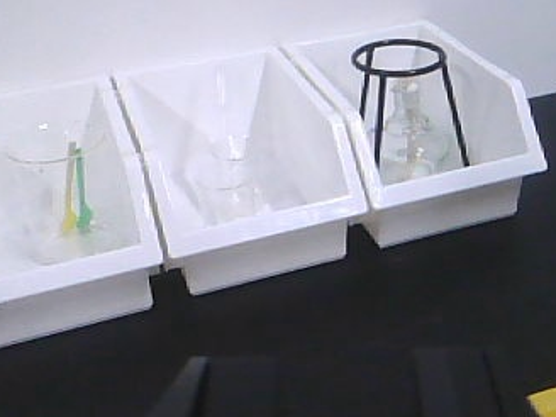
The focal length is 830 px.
| lens-to-point at [294, 348] distance (cm) | 58.4 |
| more distant: the point at [394, 63] or the point at [121, 165] | point at [394, 63] |
| the point at [41, 412] depth (from camera) (cm) | 55.8 |
